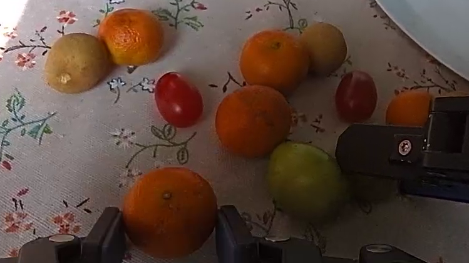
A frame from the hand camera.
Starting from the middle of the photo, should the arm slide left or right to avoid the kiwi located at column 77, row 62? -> right
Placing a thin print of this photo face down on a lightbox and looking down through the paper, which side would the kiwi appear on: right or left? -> right
